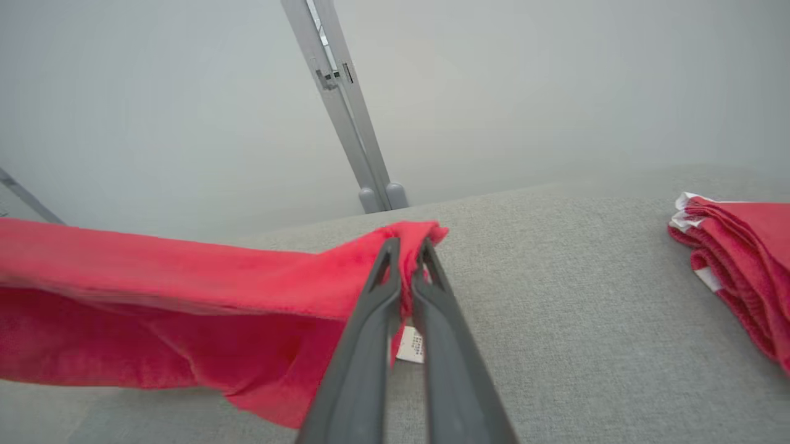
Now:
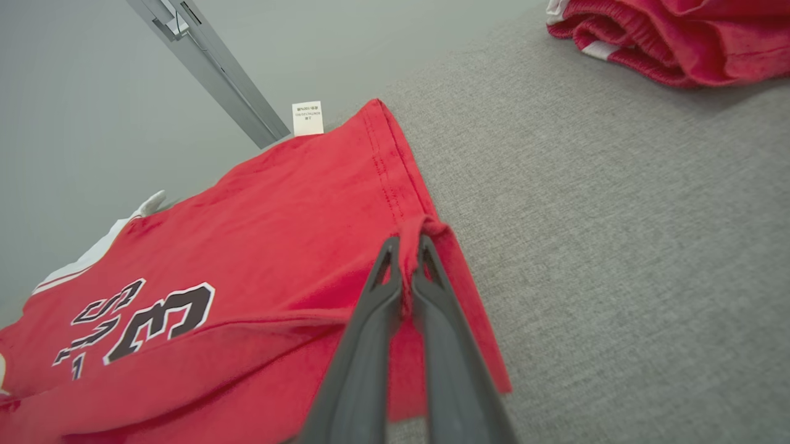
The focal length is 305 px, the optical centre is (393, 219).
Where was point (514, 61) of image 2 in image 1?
[629, 248]
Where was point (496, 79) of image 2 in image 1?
[609, 261]
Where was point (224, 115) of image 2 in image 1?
[341, 154]
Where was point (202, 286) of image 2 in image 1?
hidden
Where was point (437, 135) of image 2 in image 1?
[545, 301]
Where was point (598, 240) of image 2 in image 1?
out of view
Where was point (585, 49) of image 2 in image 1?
[697, 271]
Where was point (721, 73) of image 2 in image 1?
out of view
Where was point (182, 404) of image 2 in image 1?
out of view
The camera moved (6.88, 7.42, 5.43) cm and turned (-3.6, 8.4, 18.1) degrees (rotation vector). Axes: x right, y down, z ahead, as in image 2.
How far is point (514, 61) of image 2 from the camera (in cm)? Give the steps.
In image 1: (629, 248)
Lens distortion: small
Corrected for the turn = (629, 248) rotated by (3.6, -8.4, -18.1) degrees = (560, 166)
Disparity in y = 166 - 61 = 105 px
Pixels from centre = 166 - 219 = -53 px
Depth = (focal length * move down - pixels from centre * move ahead) / disparity = (305 * 7.42 - (-53) * 5.43) / 105 = (2263.1 - (-287.79)) / 105 = 2550.89 / 105 = 24.3 cm
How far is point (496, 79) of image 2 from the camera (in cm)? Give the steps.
In image 1: (609, 261)
Lens distortion: small
Corrected for the turn = (609, 261) rotated by (3.6, -8.4, -18.1) degrees = (548, 183)
Disparity in y = 183 - 79 = 104 px
Pixels from centre = 183 - 219 = -36 px
Depth = (focal length * move down - pixels from centre * move ahead) / disparity = (305 * 7.42 - (-36) * 5.43) / 104 = (2263.1 - (-195.48)) / 104 = 2458.58 / 104 = 23.6 cm
